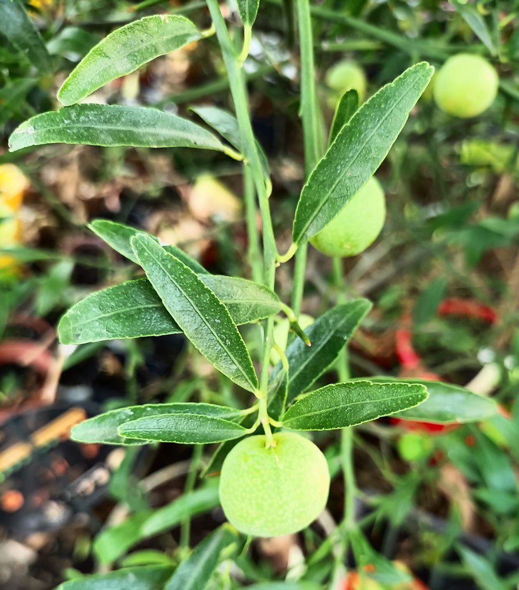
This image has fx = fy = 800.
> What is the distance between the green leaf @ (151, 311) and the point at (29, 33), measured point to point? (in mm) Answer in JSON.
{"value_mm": 118}
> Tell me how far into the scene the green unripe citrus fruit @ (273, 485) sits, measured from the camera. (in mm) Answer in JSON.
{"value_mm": 218}
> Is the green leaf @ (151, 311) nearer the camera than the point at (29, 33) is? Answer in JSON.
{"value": true}
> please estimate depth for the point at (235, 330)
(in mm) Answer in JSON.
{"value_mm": 215}
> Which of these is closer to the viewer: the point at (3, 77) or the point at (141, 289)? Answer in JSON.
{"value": "point at (141, 289)"}
